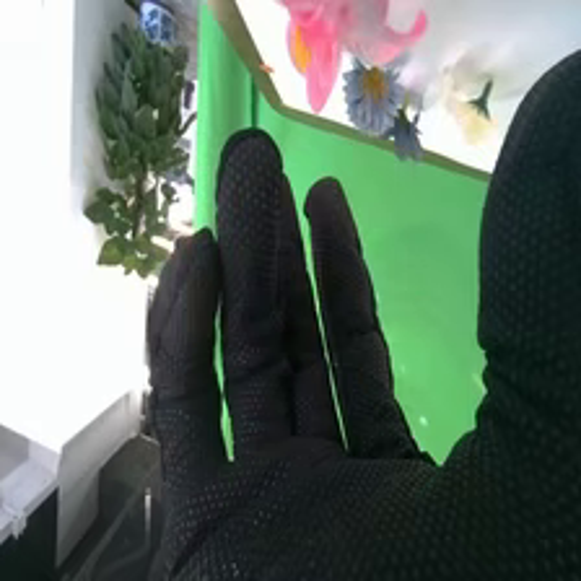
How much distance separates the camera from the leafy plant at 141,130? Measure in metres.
2.307 metres
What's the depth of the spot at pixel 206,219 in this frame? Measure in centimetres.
127.0 centimetres
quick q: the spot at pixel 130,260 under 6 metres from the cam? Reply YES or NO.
YES
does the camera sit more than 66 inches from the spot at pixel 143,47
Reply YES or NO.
YES
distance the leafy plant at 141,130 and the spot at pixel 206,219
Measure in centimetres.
142.9 centimetres
